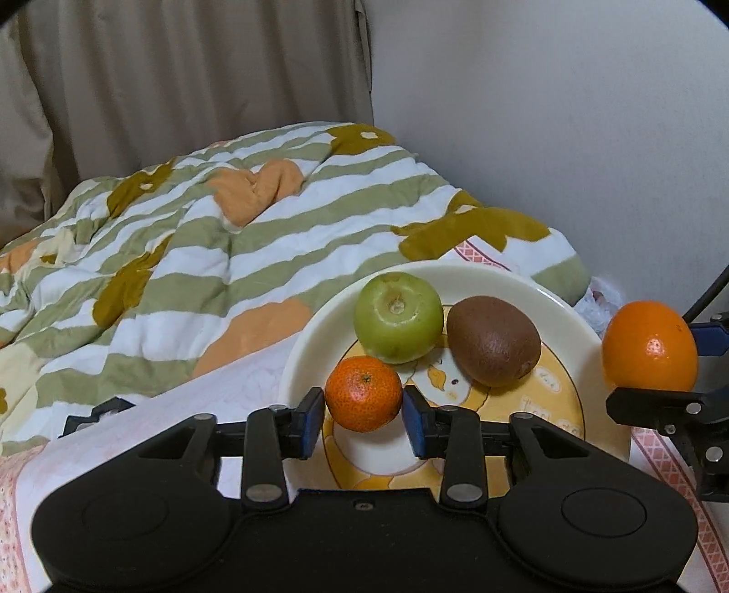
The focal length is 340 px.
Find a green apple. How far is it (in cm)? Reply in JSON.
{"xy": [398, 309], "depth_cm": 18.2}
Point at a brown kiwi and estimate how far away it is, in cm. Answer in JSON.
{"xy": [495, 342], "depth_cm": 17.6}
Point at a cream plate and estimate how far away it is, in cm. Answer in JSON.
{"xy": [565, 390], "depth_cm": 19.1}
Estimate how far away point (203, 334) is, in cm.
45.2
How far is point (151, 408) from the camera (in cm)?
21.8
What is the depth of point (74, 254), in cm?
60.9
